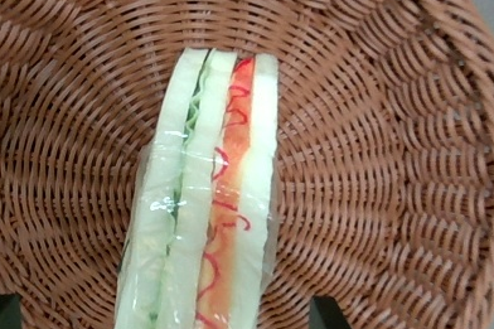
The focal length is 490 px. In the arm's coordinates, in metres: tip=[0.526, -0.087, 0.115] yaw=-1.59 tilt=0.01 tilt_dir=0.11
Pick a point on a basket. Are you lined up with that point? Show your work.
Basket: pixel (11, 155)
Going straight down, the gripper lands at: (169, 301)
Offset right in the picture ≈ -0.091 m
Offset up in the picture ≈ 0.033 m
Picture right, in the arm's axes = (cos(yaw), sin(yaw)) = (cos(-1.59), sin(-1.59)) = (-0.019, -1.000)
Picture up, in the arm's axes = (-sin(yaw), cos(yaw)) = (1.000, -0.019)
Move = offset right × picture right + offset up × picture up = -0.091 × (-0.019, -1.000) + 0.033 × (1.000, -0.019) = (0.035, 0.090) m
Goal = tip + move = (0.526, -0.087) + (0.035, 0.090) = (0.561, 0.003) m
Length of the move = √(0.035² + 0.090²) = 0.097 m
Lined up (within 0.02 m)? 0.097 ≥ 0.02, so no
